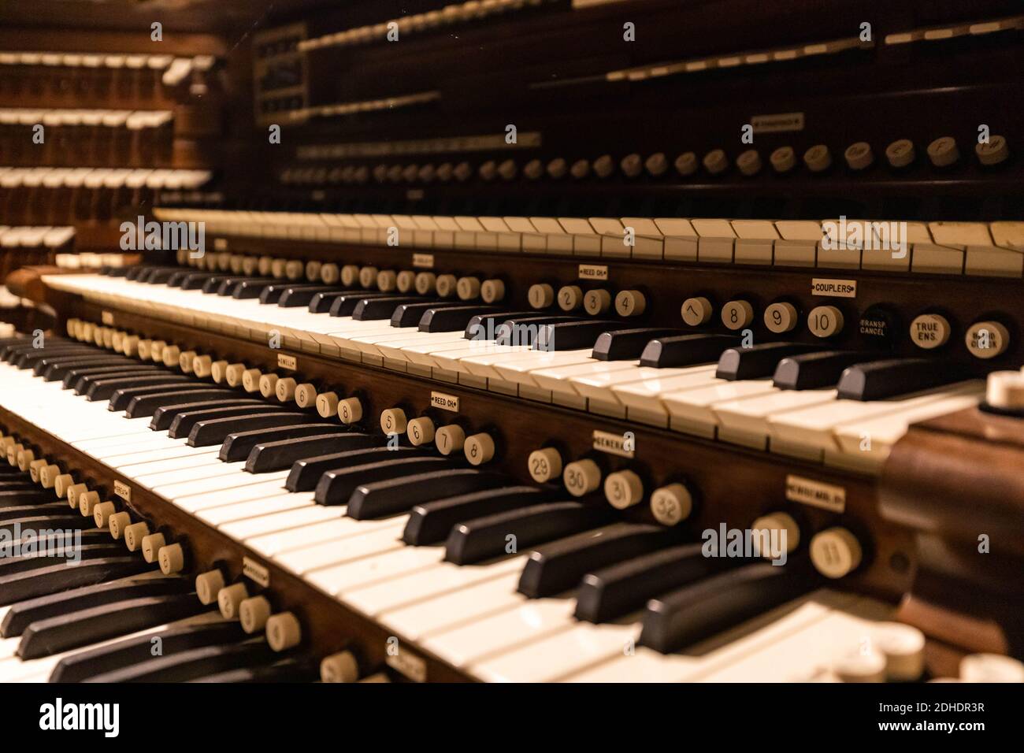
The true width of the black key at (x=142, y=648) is 1 cm.
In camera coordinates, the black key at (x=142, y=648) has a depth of 57 cm.
